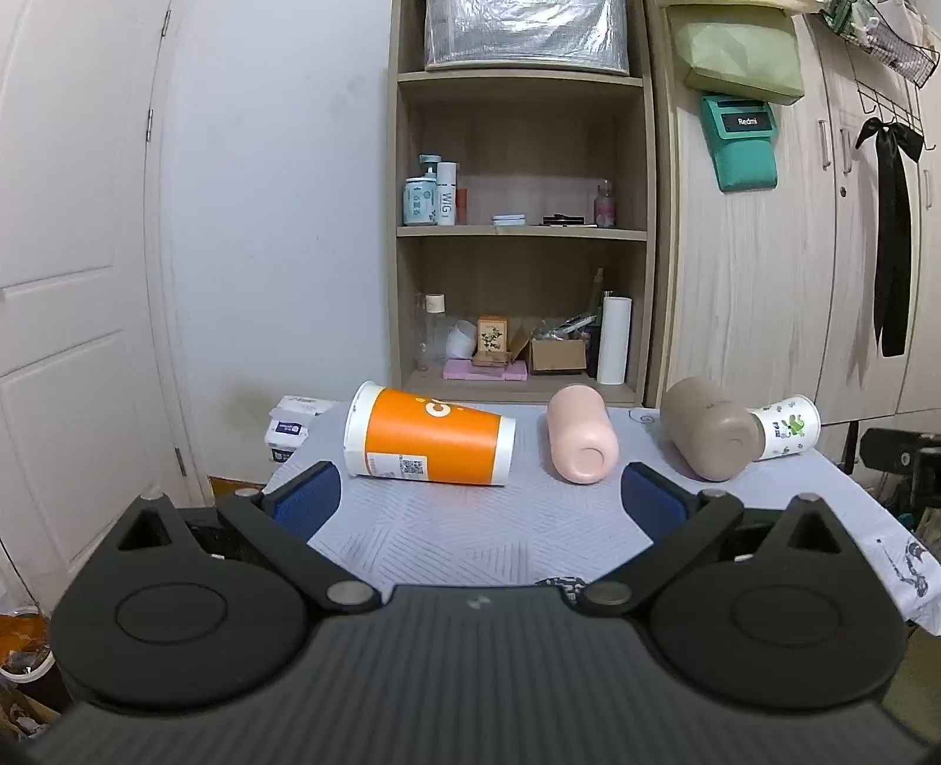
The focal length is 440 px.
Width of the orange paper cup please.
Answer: Looks like 6.8 cm.
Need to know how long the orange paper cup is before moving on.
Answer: It's about 13.7 cm long.
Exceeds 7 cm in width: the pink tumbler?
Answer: No.
